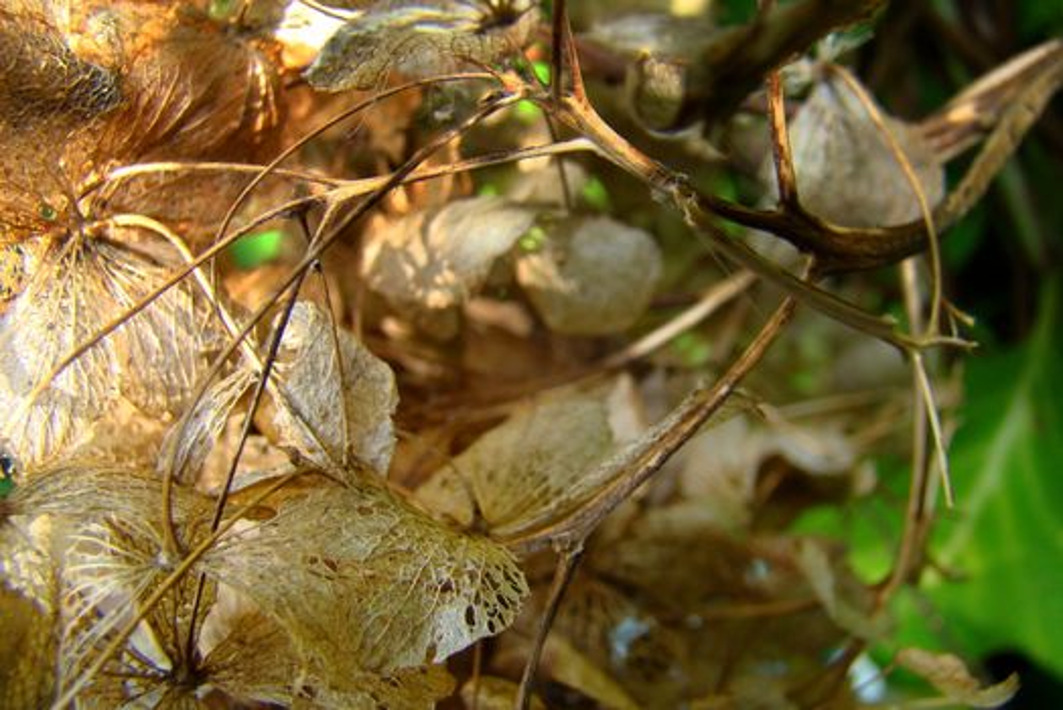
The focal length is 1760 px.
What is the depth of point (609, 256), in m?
0.141
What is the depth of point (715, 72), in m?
0.106
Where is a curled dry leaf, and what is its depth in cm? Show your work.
Pixel: (370, 581)
Edge pixels: (207, 556), (520, 601)
Span in the image = sqrt((520 - 207)^2 + (601 - 556)^2) = 316 px
True span: about 2.0 cm
Distance = focal length * true span / span in the image = 1760 * 2.0 / 316 = 11.1 cm
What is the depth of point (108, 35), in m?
0.118
